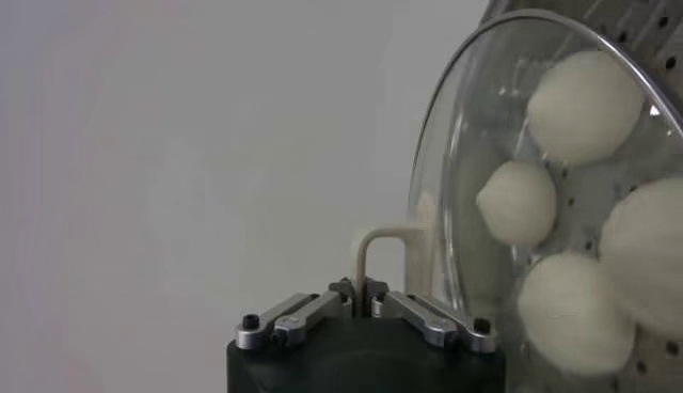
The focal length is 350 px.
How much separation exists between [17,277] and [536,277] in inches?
25.88

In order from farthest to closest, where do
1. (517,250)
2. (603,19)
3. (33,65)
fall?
(33,65) > (517,250) > (603,19)

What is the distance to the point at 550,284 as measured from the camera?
23.3cm

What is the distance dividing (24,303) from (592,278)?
68.9 cm

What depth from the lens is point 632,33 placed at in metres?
0.243

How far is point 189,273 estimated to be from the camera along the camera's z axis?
51.3cm

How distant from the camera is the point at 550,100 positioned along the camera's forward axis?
23.7 cm

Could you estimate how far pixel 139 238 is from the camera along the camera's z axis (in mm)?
505

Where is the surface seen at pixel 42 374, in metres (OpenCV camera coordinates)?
(-0.443, 0.259, 0.512)

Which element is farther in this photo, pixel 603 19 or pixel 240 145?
pixel 240 145

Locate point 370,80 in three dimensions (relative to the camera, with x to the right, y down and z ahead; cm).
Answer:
(4.0, -17.0, 50.9)

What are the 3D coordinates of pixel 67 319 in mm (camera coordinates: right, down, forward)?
(-403, 178, 508)

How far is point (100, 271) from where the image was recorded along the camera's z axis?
505 millimetres

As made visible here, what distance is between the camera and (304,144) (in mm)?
509

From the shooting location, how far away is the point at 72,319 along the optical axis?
20.02 inches

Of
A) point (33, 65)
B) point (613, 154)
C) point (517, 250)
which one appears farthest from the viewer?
point (33, 65)

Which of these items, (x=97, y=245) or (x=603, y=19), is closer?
(x=603, y=19)

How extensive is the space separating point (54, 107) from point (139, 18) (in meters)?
0.170

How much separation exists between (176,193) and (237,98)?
162 millimetres

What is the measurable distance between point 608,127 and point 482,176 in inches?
5.04

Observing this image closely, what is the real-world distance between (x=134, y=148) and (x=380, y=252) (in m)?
0.385

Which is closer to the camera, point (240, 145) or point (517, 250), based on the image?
point (517, 250)

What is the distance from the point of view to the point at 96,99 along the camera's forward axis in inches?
19.15
